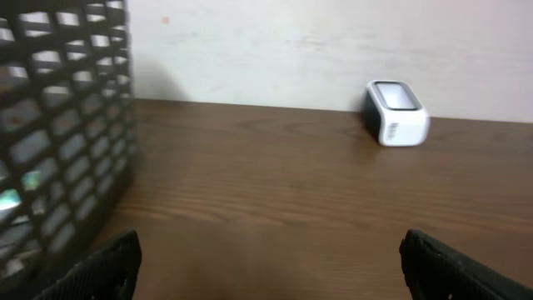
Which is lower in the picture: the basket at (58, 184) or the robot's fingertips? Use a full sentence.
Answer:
In the picture, the robot's fingertips appear lower than the basket at (58, 184).
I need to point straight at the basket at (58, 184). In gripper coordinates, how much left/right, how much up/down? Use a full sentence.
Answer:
Move the gripper 0.168 meters to the left and 0.047 meters down.
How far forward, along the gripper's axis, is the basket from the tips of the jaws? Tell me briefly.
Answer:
0.110 meters or so.
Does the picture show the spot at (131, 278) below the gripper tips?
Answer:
Yes.
